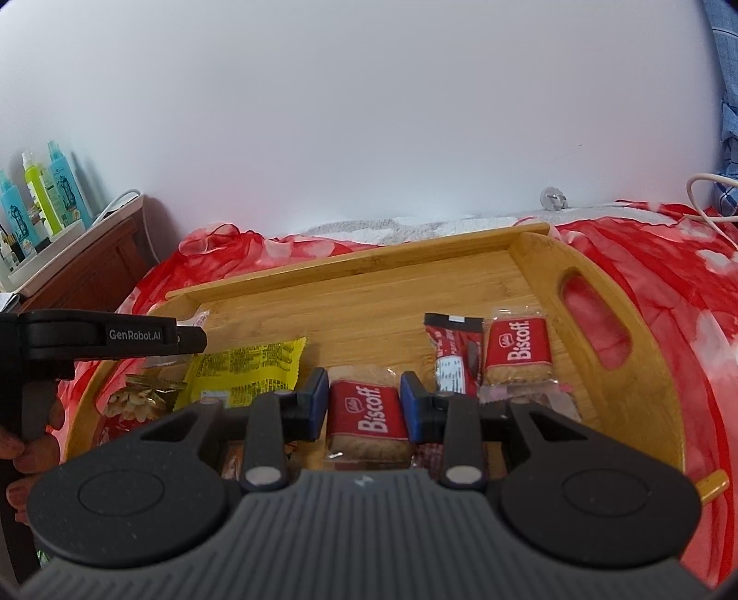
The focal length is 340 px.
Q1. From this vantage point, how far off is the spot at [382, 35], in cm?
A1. Its depth is about 33.4 cm.

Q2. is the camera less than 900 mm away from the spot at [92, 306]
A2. Yes.

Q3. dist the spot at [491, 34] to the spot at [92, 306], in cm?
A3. Roughly 65.5 cm in a straight line.

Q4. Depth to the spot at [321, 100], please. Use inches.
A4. That's 15.8 in.

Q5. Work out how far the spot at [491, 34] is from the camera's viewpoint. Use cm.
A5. Around 30.5 cm.

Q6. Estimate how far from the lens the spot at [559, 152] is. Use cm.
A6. It's about 37.1 cm away.

